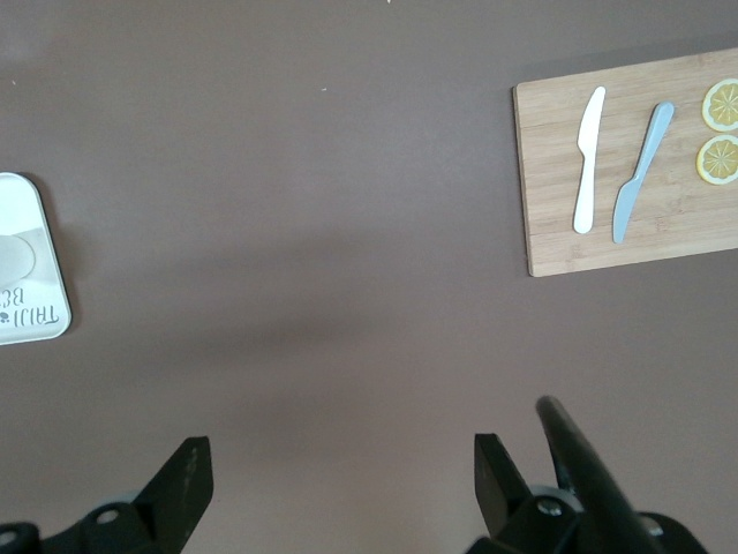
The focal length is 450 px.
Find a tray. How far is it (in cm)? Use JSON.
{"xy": [29, 231], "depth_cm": 57.9}
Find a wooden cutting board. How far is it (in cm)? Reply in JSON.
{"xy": [554, 185], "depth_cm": 54.8}
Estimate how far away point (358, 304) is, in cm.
59.4
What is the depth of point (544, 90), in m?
0.527
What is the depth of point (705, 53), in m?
0.520
